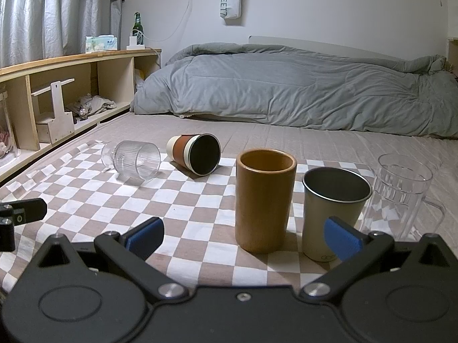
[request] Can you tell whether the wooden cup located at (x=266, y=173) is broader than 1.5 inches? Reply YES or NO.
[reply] YES
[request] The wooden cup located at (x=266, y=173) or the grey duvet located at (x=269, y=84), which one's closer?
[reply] The wooden cup
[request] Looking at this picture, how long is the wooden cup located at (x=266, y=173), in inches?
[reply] Approx. 5.3 inches
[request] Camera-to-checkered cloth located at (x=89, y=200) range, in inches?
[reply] Approx. 14.8 inches
